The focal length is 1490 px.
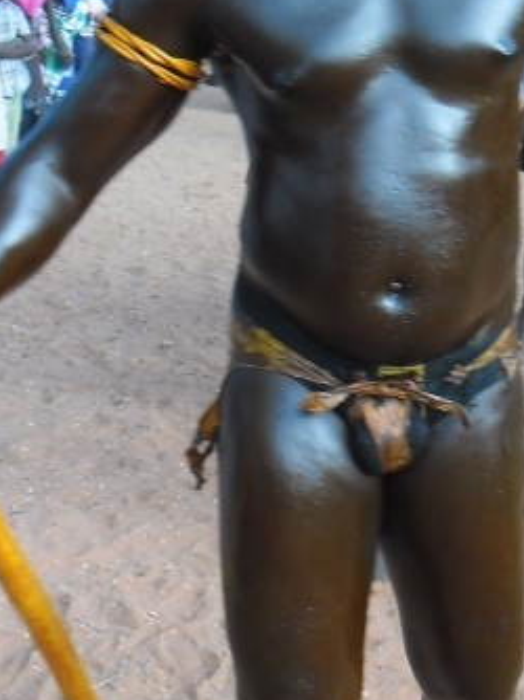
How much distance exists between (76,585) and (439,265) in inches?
94.5

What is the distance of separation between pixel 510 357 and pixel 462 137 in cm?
40

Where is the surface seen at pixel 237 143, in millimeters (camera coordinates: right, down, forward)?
(-173, -1538, 11221)

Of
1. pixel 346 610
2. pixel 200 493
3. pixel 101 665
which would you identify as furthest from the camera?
pixel 200 493

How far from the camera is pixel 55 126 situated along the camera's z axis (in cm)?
226

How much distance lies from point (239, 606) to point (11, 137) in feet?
20.7

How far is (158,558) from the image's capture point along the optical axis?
445 centimetres

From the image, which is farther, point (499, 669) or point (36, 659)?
point (36, 659)

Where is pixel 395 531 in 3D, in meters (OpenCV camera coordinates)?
(0.21, 0.29, 2.36)

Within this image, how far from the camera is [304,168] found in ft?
7.06

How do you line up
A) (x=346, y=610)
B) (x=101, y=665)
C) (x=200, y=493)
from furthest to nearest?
1. (x=200, y=493)
2. (x=101, y=665)
3. (x=346, y=610)

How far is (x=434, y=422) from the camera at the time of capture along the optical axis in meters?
2.25

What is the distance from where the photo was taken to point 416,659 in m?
2.53

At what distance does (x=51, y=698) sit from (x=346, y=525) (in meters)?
1.70

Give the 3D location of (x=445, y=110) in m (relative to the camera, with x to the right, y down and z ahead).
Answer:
(0.26, -0.35, 2.14)

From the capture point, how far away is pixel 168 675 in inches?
149

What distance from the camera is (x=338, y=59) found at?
2.09 meters

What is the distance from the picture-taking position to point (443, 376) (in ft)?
7.41

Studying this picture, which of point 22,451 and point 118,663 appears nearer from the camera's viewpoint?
point 118,663

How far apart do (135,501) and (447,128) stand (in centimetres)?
290

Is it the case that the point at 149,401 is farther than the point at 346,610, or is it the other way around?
the point at 149,401

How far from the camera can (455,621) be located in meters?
2.37

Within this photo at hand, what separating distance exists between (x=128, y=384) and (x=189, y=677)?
2283 mm
